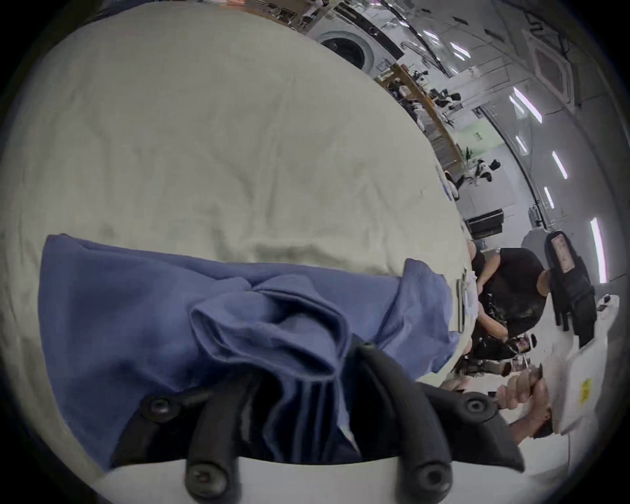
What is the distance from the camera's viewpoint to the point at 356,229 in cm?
18.4

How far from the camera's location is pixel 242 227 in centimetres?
11.3

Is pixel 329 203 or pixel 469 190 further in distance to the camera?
pixel 469 190

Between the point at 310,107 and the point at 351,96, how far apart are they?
0.201 m

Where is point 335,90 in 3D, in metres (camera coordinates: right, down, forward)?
(0.038, -0.306, 0.264)

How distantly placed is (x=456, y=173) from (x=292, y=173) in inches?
187.19

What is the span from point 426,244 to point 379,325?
244 mm

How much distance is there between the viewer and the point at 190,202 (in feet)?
0.312

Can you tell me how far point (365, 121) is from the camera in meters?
0.292

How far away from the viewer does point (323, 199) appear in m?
0.164

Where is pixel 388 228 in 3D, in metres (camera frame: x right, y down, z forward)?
(0.092, -0.031, 0.225)

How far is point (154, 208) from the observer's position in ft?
0.263

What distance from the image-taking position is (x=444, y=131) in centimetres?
126.2

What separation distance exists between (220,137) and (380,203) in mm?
196

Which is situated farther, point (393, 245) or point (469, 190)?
point (469, 190)

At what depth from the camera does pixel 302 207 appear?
147 mm

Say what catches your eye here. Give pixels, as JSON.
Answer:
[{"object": "shirt", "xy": [118, 325]}]

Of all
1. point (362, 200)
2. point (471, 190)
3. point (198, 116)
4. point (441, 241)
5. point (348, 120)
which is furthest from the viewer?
point (471, 190)
